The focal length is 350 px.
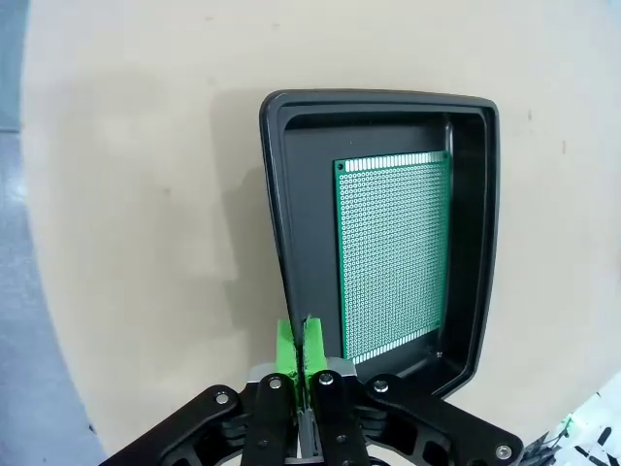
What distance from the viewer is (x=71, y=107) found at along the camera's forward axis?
5.02 inches

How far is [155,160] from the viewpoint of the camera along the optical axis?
14.8 cm

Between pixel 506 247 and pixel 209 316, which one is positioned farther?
pixel 506 247

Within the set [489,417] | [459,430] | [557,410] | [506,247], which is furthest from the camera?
[557,410]

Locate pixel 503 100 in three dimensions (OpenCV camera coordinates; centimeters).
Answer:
(13.3, -9.4, 20.3)

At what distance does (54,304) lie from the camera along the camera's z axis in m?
0.146

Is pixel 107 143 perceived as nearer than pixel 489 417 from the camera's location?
Yes

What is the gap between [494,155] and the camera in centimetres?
16.6

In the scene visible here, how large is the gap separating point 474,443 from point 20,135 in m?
0.211

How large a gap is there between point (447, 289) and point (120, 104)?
8.20 inches

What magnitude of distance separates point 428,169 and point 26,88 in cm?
20.9

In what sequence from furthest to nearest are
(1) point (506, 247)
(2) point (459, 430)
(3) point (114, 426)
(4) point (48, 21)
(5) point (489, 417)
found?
(5) point (489, 417) → (1) point (506, 247) → (3) point (114, 426) → (4) point (48, 21) → (2) point (459, 430)

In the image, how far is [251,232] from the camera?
17.1cm

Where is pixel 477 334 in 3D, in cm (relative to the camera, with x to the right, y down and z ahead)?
(10.7, 6.2, 20.0)

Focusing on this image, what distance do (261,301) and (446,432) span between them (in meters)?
0.123

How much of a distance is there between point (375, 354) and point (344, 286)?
2.16 inches

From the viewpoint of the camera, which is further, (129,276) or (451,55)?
(451,55)

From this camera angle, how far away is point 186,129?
0.488 ft

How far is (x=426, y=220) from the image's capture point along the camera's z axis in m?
0.184

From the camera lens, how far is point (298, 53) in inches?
6.12

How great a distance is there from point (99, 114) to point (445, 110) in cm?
16.0

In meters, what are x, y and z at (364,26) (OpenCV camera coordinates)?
(0.029, -0.112, 0.162)

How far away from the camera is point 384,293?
7.29 inches
